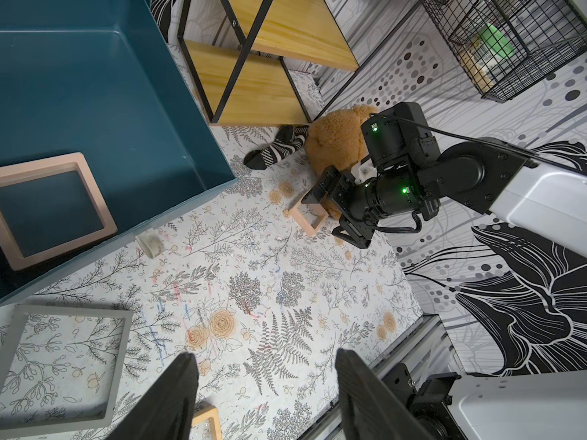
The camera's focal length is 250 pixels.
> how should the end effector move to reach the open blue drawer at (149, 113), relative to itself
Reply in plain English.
My fingers reach the open blue drawer once I move 116 mm left, 65 mm up and 212 mm forward.
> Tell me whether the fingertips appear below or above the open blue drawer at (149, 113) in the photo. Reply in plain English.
In the photo, the fingertips are below the open blue drawer at (149, 113).
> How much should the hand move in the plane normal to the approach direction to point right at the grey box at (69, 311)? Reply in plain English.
Aligning the claw with the grey box at (69, 311) in the end effector's frame takes 219 mm left and 124 mm down.
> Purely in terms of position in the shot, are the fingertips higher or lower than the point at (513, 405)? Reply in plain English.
In the shot, the fingertips appear higher than the point at (513, 405).
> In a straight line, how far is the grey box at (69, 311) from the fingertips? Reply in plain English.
The separation between the fingertips and the grey box measures 290 mm.
